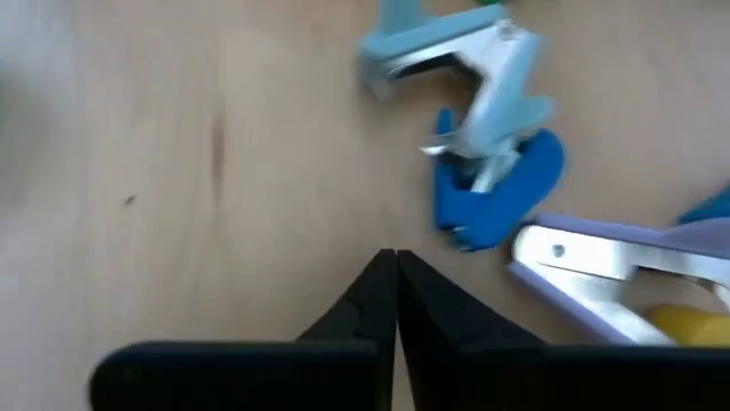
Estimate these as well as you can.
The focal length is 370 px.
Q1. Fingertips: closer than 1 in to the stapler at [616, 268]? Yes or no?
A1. No.

